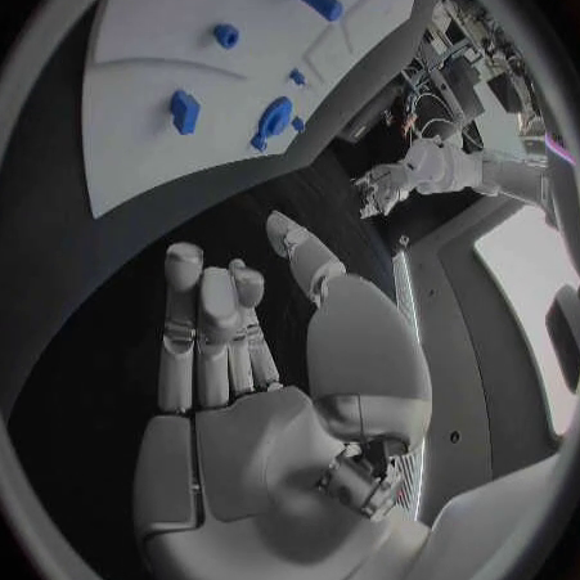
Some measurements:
Q1. Compare point x=189, y=145 with point x=318, y=117: which one is closer to the camera?
A: point x=189, y=145 B: point x=318, y=117
A1. A

Q2. Compare point x=410, y=256 with point x=176, y=165: which one is closer to the camera?
A: point x=410, y=256 B: point x=176, y=165
A2. B

Q3. Compare point x=219, y=125 with point x=277, y=329: which one is closer to the camera?
A: point x=219, y=125 B: point x=277, y=329
A3. A

Q4. What is the distance between the camera and point x=265, y=158?
A: 16.2 cm B: 34.0 cm
A4. B

Q5. How far is it from point x=410, y=256 over to point x=265, y=158?
A: 150.2 cm B: 100.9 cm C: 223.4 cm D: 332.4 cm
A5. D

Q6. How far does point x=318, y=117 sit from point x=189, y=145?
A: 13.0 cm B: 35.6 cm C: 21.5 cm D: 7.8 cm
A6. B

